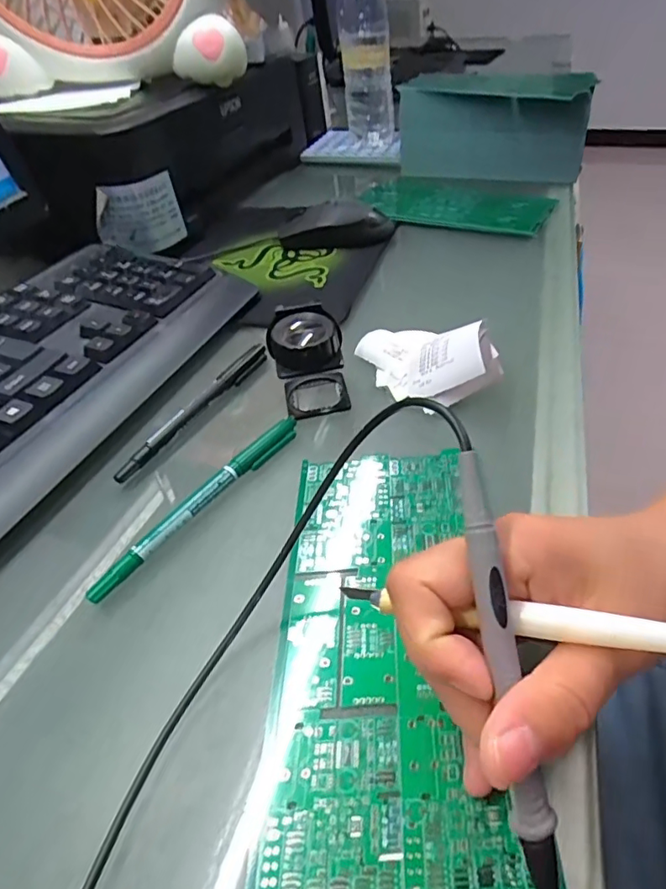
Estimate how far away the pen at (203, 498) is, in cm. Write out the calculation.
Edges: (86, 598), (295, 420)
Physical size parallel to the image plane ≈ 14.8 cm
Size in pixels = sqrt((295 - 86)^2 + (598 - 420)^2) = 275 px
Focal length ≈ 530 px
Depth = focal length * physical size / size in pixels = 530 * 14.8 / 275 = 28.5 cm
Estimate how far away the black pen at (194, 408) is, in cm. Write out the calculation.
Edges: (113, 478), (265, 348)
Physical size parallel to the image plane ≈ 13.0 cm
Size in pixels = sqrt((265 - 113)^2 + (478 - 348)^2) = 200 px
Depth = focal length * physical size / size in pixels = 530 * 13.0 / 200 = 34.5 cm
